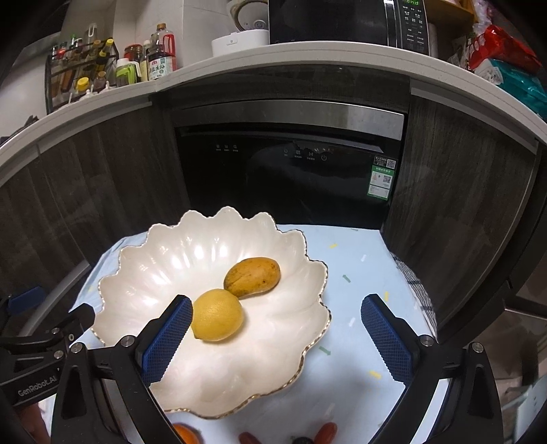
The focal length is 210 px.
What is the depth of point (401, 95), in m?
0.251
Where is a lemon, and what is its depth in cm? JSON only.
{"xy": [217, 310], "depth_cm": 19.6}
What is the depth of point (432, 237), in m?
0.366
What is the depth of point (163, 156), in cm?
55.9
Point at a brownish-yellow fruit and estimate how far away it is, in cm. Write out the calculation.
Pixel: (253, 275)
Edges: (223, 283), (280, 269)
Apparent span = sqrt((280 - 223)^2 + (283 - 269)^2) = 59 px
True span ≈ 7.4 cm
Depth = focal length * true span / apparent span = 210 * 7.4 / 59 = 26.3 cm
